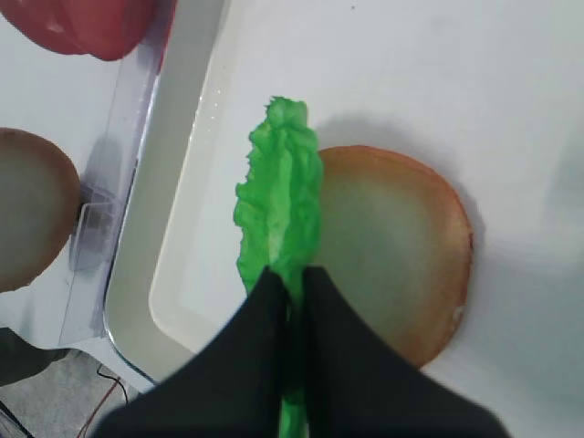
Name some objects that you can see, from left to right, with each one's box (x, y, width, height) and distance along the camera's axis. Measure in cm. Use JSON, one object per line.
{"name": "round bread slice", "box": [0, 128, 80, 164], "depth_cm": 24.9}
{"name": "red plastic object", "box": [0, 0, 157, 61], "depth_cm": 20.3}
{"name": "clear plastic container", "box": [0, 0, 174, 348], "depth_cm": 27.7}
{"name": "white tray", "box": [150, 0, 434, 438], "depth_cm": 17.8}
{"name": "round bread slice", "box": [315, 146, 157, 221], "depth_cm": 17.8}

